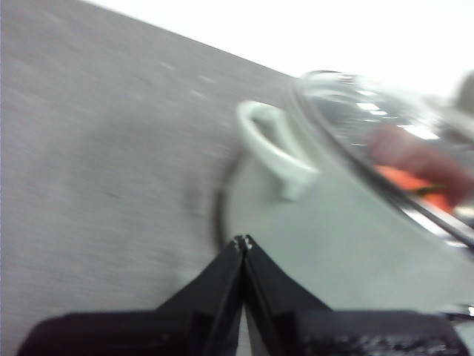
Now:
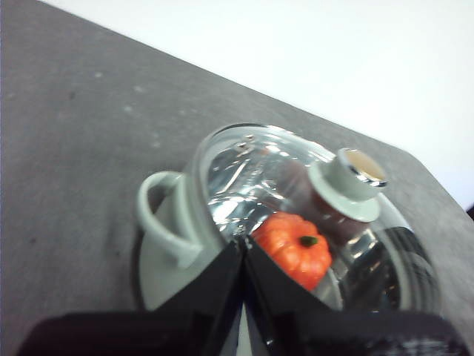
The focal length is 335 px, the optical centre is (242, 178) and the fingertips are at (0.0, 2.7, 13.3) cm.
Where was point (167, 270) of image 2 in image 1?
[268, 204]
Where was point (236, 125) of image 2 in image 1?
[328, 72]
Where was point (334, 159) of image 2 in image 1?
[461, 81]
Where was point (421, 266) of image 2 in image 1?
out of view
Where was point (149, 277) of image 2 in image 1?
[241, 216]
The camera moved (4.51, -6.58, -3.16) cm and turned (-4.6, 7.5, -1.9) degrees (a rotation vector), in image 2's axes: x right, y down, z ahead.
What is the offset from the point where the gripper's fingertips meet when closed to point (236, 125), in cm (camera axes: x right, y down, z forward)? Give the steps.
In image 1: (328, 72)
Lens distortion: small
With the camera's turn undone = (328, 72) rotated by (4.6, -7.5, 1.9) degrees = (288, 47)
Disparity in y = 47 - 125 = -78 px
Pixels from centre = 47 - 178 = -131 px
Depth = (focal length · move down - pixels from centre · move ahead) / disparity = (335 · (-6.58) - (-131) · (-3.16)) / (-78) = (-2204.3 - 413.96) / (-78) = -2618.26 / (-78) = 33.6 cm
Right of the camera = (x - centre x) · depth / focal length = (236 - 242) · 33.6 / 335 = -0.6 cm
Down from the camera = (y - centre y) · depth / focal length = (125 - 178) · 33.6 / 335 = -5.3 cm
Offset = (right, down, depth) - fingertips = (-0.6, -5.3, 33.6) - (0.0, 2.7, 13.3) = (-0.6, -8.0, 20.3) cm
Is that point where the fingertips would close? no
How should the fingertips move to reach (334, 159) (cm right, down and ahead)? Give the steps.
In image 1: (461, 81)
Lens distortion: small
With the camera's turn undone = (461, 81) rotated by (4.6, -7.5, 1.9) degrees = (411, 66)
Disparity in y = 66 - 159 = -93 px
Pixels from centre = 66 - 178 = -112 px
Depth = (focal length · move down - pixels from centre · move ahead) / disparity = (335 · (-6.58) - (-112) · (-3.16)) / (-93) = (-2204.3 - 353.92) / (-93) = -2558.22 / (-93) = 27.5 cm
Right of the camera = (x - centre x) · depth / focal length = (334 - 242) · 27.5 / 335 = 7.6 cm
Down from the camera = (y - centre y) · depth / focal length = (159 - 178) · 27.5 / 335 = -1.6 cm
Offset = (right, down, depth) - fingertips = (7.6, -1.6, 27.5) - (0.0, 2.7, 13.3) = (7.6, -4.3, 14.2) cm
Is that point where the fingertips would close? no
